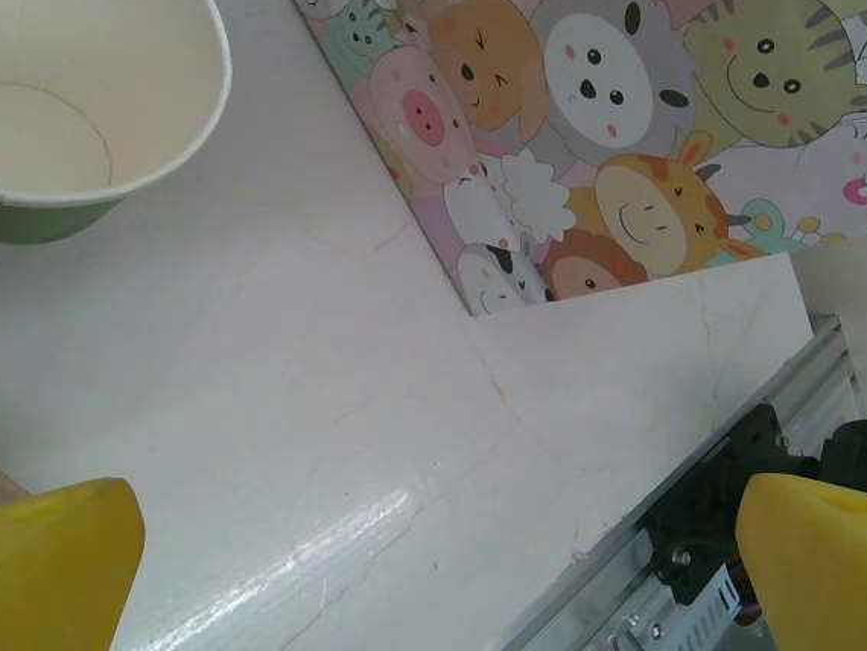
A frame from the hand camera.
Q1. Tapping the open cup on its left edge sends it which way, toward the centre or away from the centre of the image?
A1. toward the centre

Q2. If you kept only the pixel columns with index below width / 2, would the part of the paper bag at x=625, y=104 still be visible?
A2. no

Q3. After a horizontal flip of this photo, the open cup would be on which side of the gripper: left or right?
A3. right

